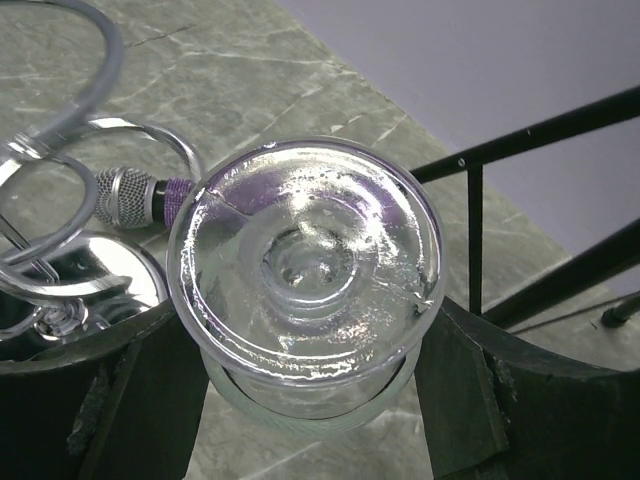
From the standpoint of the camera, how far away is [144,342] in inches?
3.42

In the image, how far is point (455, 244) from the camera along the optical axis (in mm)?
393

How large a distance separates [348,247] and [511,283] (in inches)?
13.08

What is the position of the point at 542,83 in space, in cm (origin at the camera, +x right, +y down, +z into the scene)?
(19.3, -13.8, 35.0)

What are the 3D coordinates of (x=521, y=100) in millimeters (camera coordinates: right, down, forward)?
(185, -131, 372)

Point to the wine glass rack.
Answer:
(92, 194)

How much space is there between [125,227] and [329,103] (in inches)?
10.31

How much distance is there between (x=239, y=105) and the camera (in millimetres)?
426

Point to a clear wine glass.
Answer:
(305, 255)

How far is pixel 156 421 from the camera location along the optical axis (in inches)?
3.68

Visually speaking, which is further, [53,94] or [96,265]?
[53,94]

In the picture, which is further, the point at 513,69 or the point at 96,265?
the point at 513,69

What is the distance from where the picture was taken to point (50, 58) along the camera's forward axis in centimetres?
40.7

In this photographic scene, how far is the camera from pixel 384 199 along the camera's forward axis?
107mm

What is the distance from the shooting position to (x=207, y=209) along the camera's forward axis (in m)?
0.10

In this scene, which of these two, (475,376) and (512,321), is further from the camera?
(512,321)

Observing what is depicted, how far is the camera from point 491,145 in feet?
0.74

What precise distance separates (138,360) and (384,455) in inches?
10.12

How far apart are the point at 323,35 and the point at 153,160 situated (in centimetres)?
28.0
